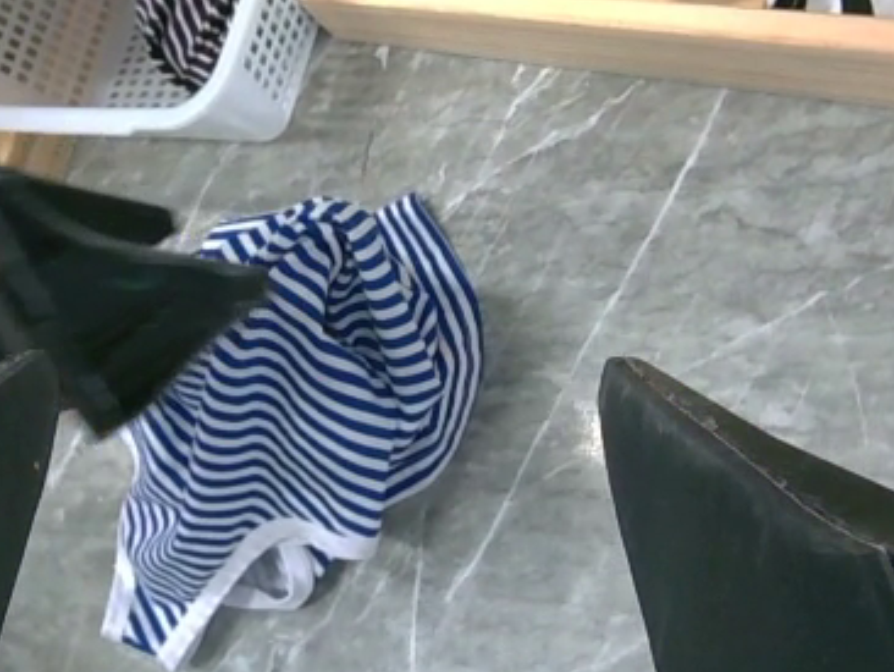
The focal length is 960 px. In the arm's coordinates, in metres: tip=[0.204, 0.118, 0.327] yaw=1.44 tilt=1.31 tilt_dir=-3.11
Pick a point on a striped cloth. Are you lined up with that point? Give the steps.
Striped cloth: at (328, 404)
Spot straight below the gripper: (750, 550)
Offset right in the image: about -0.162 m
Offset up in the image: about 0.067 m
Image right, in the arm's axes = (cos(yaw), sin(yaw)) = (cos(1.44), sin(1.44)) = (0.130, 0.991)
Image up, in the arm's axes = (-sin(yaw), cos(yaw)) = (-0.991, 0.130)
Move = offset right * image right + offset up * image up = -0.162 * (0.130, 0.991) + 0.067 * (-0.991, 0.130) = (-0.087, -0.152) m
New position = tip + move = (0.204, 0.118) + (-0.087, -0.152) = (0.117, -0.034) m
Distance to move = sqrt((-0.087)^2 + (-0.152)^2) = 0.175 m
Lined up (within 0.02 m)? 0.175 >= 0.02, so no
